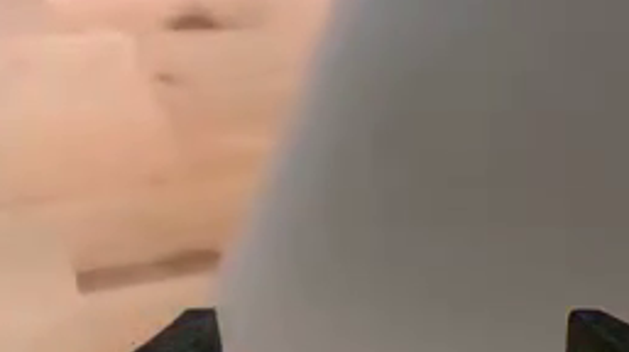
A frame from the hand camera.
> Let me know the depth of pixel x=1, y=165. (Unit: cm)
Looks like 32.8 centimeters.
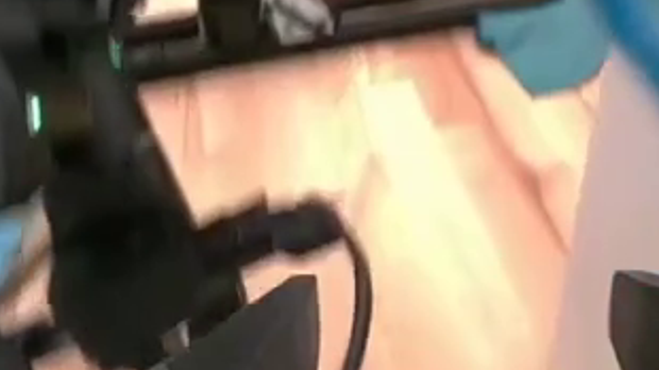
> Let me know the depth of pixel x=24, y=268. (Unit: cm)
Looks like 47.5 centimeters.
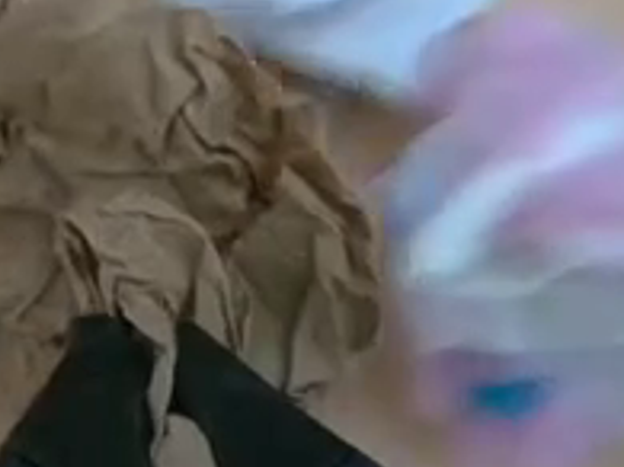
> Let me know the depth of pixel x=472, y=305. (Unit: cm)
Looks like 12.4 centimeters.
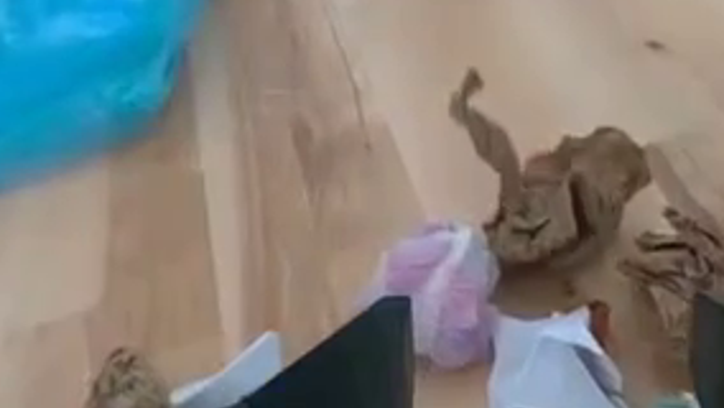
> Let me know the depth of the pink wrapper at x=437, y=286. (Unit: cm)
Looks like 27.6 centimeters.
